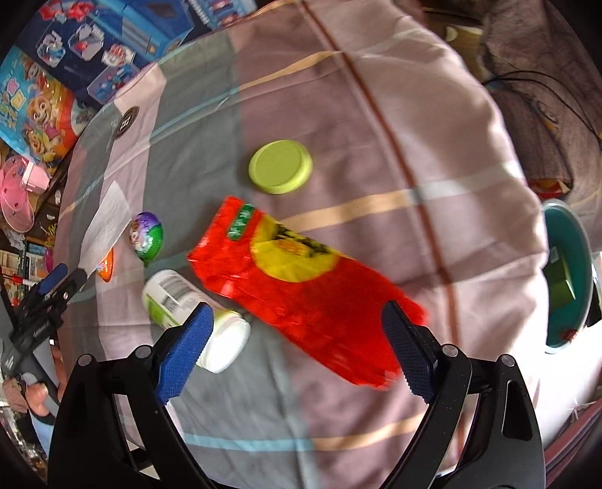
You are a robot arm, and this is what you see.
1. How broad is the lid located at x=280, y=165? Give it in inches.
2.3 inches wide.
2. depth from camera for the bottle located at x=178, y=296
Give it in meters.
The bottle located at x=178, y=296 sits about 0.164 meters away.
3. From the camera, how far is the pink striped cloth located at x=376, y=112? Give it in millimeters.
About 202 millimeters from the camera.
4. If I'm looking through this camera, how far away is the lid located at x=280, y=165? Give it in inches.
It's 8.1 inches away.
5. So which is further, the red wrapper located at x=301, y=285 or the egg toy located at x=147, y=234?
The farther one is the egg toy.
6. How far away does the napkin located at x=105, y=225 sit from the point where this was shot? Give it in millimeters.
259 millimeters.
